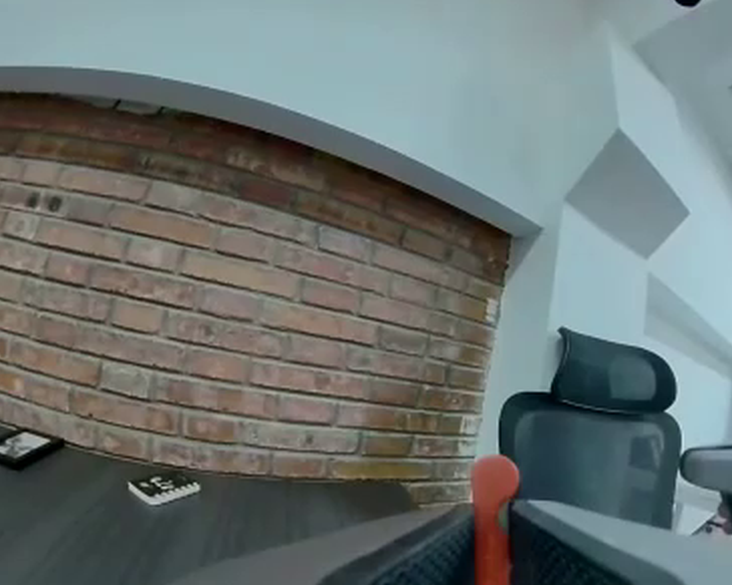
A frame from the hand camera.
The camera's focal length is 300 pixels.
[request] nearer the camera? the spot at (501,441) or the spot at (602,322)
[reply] The spot at (501,441)
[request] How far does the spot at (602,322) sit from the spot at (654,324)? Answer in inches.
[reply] 28.7 inches
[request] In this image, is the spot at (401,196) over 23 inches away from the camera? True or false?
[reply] True
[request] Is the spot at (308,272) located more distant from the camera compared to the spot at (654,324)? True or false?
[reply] False
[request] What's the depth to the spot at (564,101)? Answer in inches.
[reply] 26.9 inches
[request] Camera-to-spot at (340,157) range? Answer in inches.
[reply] 27.9 inches
